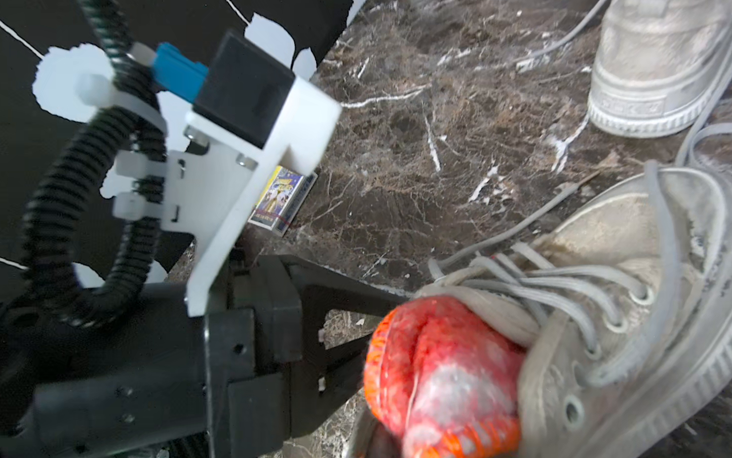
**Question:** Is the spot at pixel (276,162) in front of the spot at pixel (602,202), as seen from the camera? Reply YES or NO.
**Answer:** YES

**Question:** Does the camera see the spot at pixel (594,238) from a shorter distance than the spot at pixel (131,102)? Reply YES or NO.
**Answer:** NO

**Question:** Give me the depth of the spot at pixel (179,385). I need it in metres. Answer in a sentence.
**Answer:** It's roughly 0.123 m from the lens.

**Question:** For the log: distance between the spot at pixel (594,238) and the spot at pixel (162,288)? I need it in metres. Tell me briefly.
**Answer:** Just about 0.195 m.

